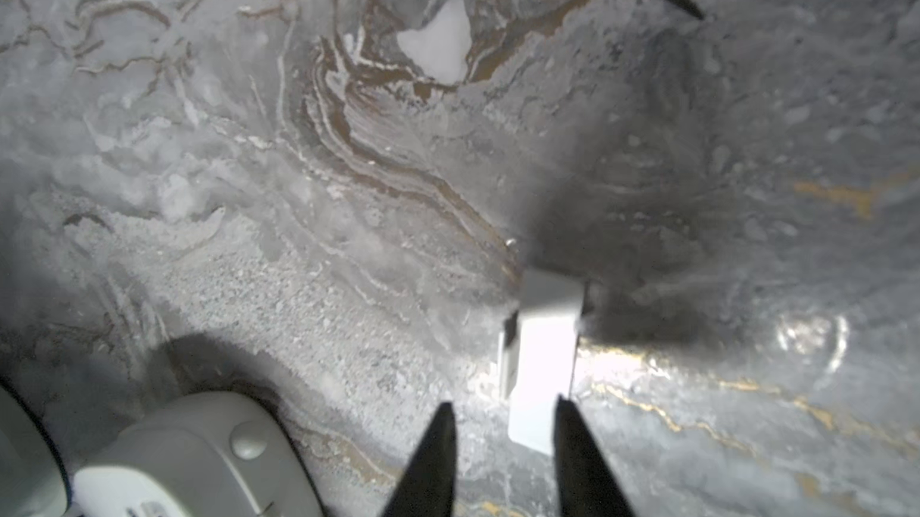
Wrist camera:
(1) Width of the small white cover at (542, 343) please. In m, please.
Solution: 0.02
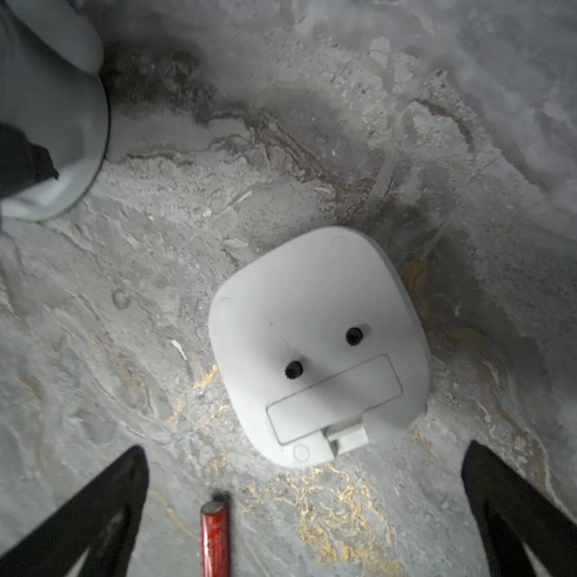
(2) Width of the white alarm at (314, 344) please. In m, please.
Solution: 0.09
